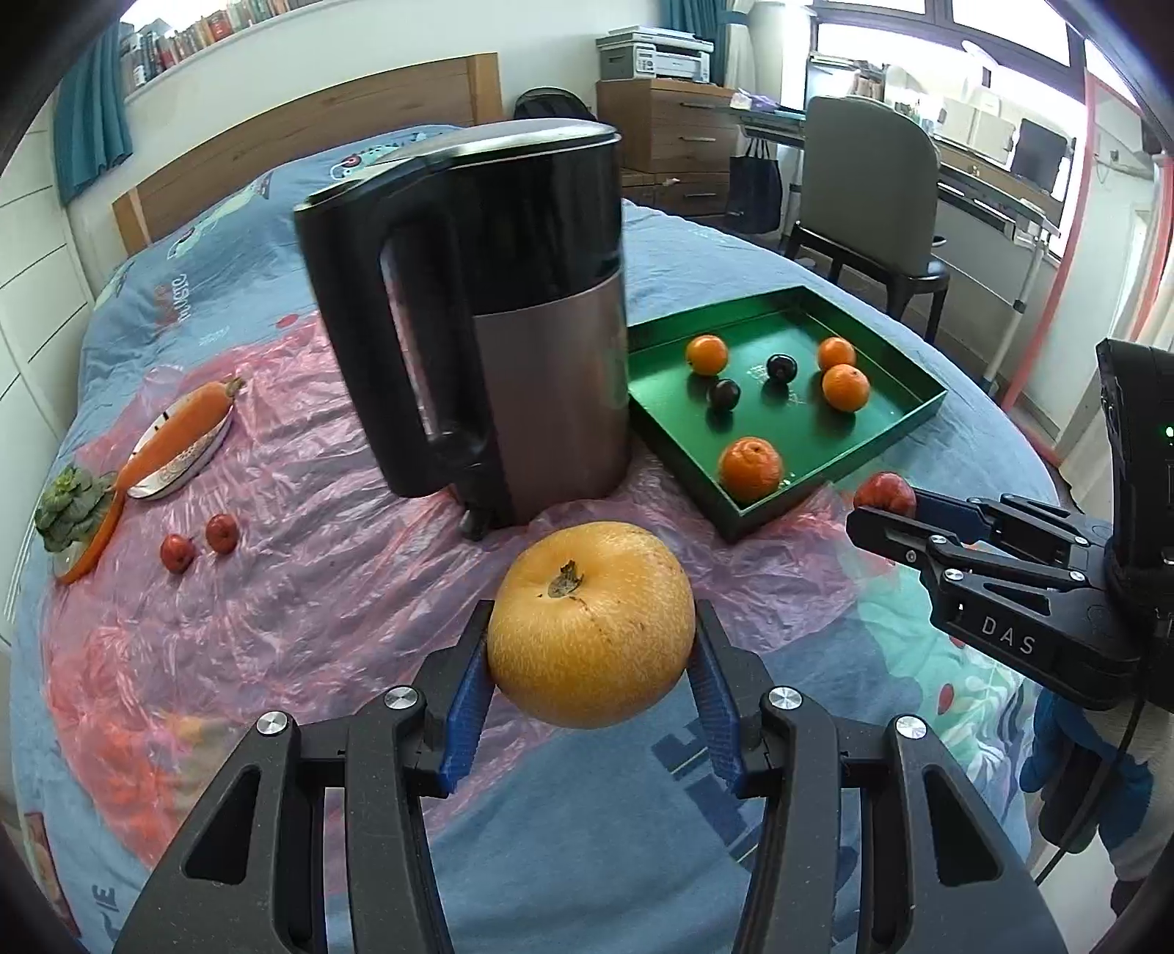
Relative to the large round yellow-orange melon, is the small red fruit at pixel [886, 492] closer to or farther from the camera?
Farther
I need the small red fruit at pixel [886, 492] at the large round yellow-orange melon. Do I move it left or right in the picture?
Left
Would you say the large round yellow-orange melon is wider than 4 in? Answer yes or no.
No
